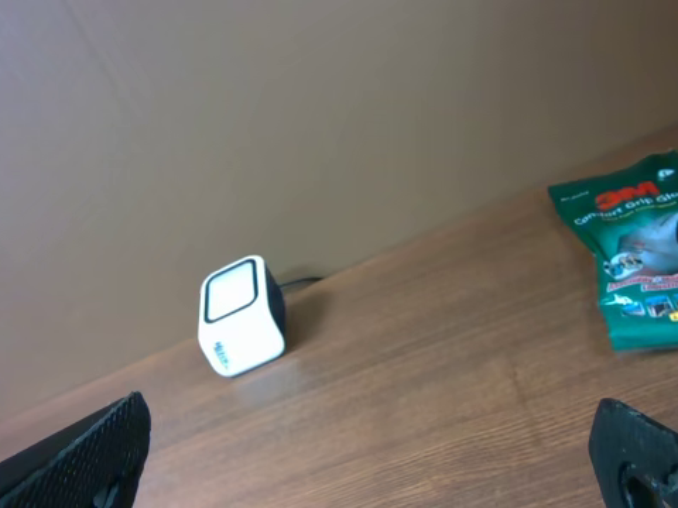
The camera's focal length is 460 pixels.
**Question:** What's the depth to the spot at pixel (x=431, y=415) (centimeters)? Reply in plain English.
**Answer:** The spot at pixel (x=431, y=415) sits about 34.5 centimetres away.

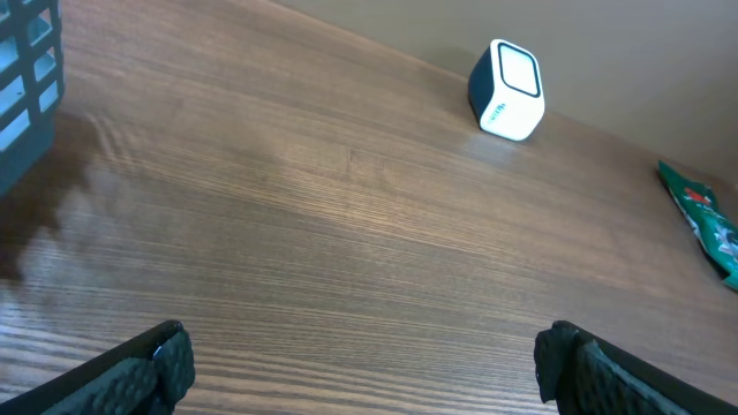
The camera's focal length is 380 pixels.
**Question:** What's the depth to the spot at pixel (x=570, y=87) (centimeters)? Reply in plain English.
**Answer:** The spot at pixel (x=570, y=87) sits about 66.8 centimetres away.

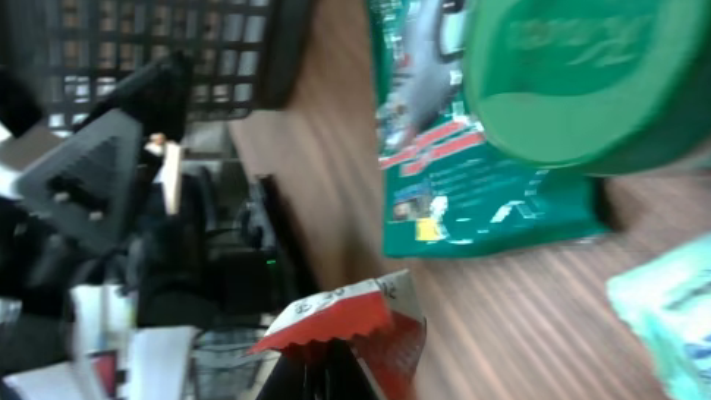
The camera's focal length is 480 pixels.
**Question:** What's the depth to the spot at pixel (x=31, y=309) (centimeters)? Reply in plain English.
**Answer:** The spot at pixel (x=31, y=309) sits about 35.1 centimetres away.

